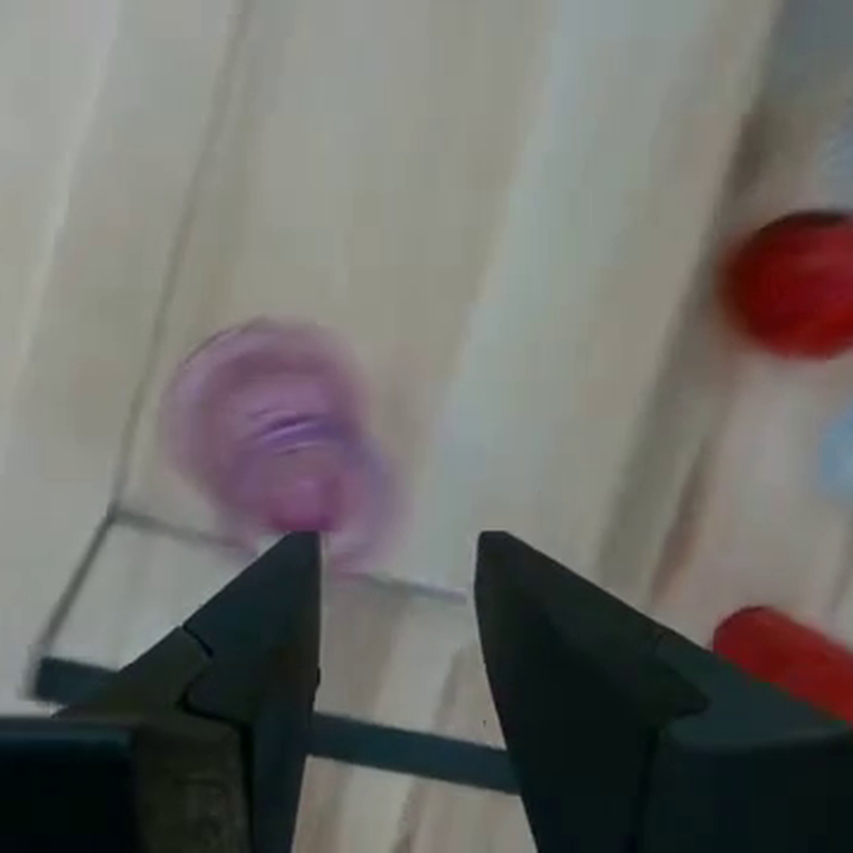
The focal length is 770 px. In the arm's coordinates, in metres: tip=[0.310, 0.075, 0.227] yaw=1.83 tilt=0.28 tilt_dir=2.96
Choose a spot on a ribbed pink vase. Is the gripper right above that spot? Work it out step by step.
Ribbed pink vase: pixel (268, 439)
Going straight down, the gripper lands at: (307, 436)
Gap right in the image ≈ -0.015 m
Gap up in the image ≈ 0.000 m
Image right, in the arm's axes = (cos(yaw), sin(yaw)) = (cos(1.83), sin(1.83)) = (-0.256, 0.967)
Image up, in the arm's axes = (-sin(yaw), cos(yaw)) = (-0.967, -0.256)
Move = gap right · image right + gap up · image up = -0.015 · (-0.256, 0.967) + 0.000 · (-0.967, -0.256) = (0.004, -0.015) m
New position = tip + move = (0.310, 0.075) + (0.004, -0.015) = (0.314, 0.060) m
Distance to move = √(0.004² + (-0.015)²) = 0.016 m
Lined up (within 0.02 m)? 0.016 < 0.02, so yes
